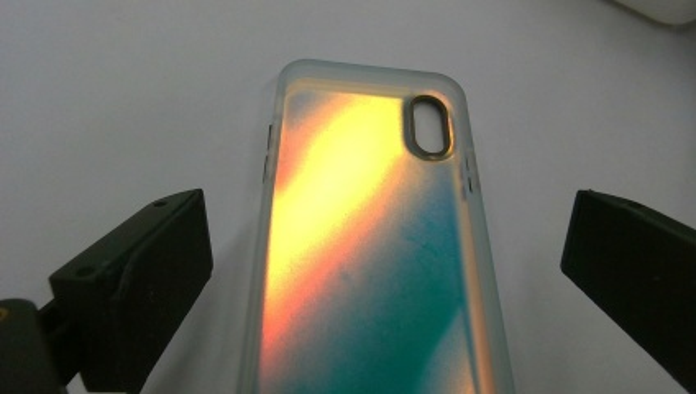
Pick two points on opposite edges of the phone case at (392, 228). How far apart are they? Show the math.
True size: about 8.0 cm
Edges: (261, 226), (486, 230)
Size in pixels = sqrt((486 - 261)^2 + (230 - 226)^2) = 225 px
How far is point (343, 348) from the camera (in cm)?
10.4
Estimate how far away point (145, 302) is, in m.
0.064
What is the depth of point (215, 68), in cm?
14.6
